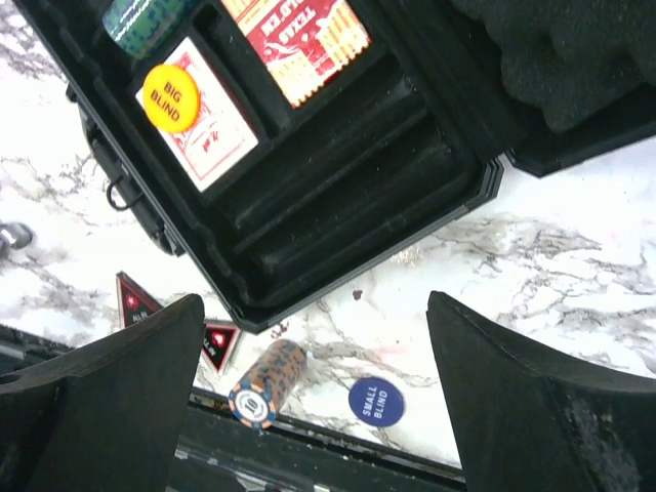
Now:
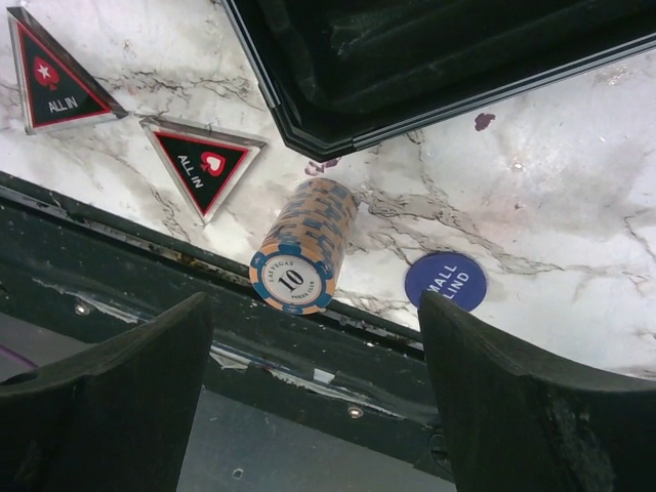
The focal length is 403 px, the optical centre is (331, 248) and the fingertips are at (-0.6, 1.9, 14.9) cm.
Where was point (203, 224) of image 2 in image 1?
[219, 378]
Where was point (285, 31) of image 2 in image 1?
[230, 274]
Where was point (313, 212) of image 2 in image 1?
[266, 362]
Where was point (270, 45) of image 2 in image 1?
[224, 281]
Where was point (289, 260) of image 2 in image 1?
[246, 393]
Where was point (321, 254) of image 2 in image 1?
[264, 387]
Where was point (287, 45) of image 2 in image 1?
[232, 280]
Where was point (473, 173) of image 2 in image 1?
[364, 325]
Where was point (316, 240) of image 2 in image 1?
[262, 379]
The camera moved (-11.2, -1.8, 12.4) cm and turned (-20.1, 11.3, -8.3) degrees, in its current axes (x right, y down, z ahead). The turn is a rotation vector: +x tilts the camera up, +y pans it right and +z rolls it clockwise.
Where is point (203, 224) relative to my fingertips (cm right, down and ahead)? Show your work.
Same point in image 1: (219, 378)
Lens distortion: small
Corrected for the turn = (219, 378) rotated by (20.1, -11.3, 8.3) degrees = (125, 213)
Shift in x = 125 - 203 = -78 px
Pixels from centre = 125 - 331 = -206 px
Depth = (focal length · move right - pixels from centre · move ahead) / shift = (403 · (-11.2) - (-206) · 12.4) / (-78) = (-4513.6 - (-2554.4)) / (-78) = -1959.2 / (-78) = 25.1 cm
Right of the camera = (x - centre x) · depth / focal length = (203 - 331) · 25.1 / 403 = -8.0 cm
Down from the camera = (y - centre y) · depth / focal length = (224 - 248) · 25.1 / 403 = -1.5 cm
From the fingertips = (right, down, depth) - fingertips = (-8.0, -1.5, 25.1) - (-0.6, 1.9, 14.9) = (-7.4, -3.4, 10.2) cm
Would the fingertips close on that exact spot? no
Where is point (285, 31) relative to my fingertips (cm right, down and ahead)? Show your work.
Same point in image 1: (230, 274)
Lens distortion: small
Corrected for the turn = (230, 274) rotated by (20.1, -11.3, 8.3) degrees = (140, 102)
Shift in x = 140 - 285 = -145 px
Pixels from centre = 140 - 331 = -191 px
Depth = (focal length · move right - pixels from centre · move ahead) / shift = (403 · (-11.2) - (-191) · 12.4) / (-145) = (-4513.6 - (-2368.4)) / (-145) = -2145.2 / (-145) = 14.8 cm
Right of the camera = (x - centre x) · depth / focal length = (285 - 331) · 14.8 / 403 = -1.7 cm
Down from the camera = (y - centre y) · depth / focal length = (31 - 248) · 14.8 / 403 = -8.0 cm
From the fingertips = (right, down, depth) - fingertips = (-1.7, -8.0, 14.8) - (-0.6, 1.9, 14.9) = (-1.1, -9.9, -0.1) cm
Would the fingertips close on that exact spot? no
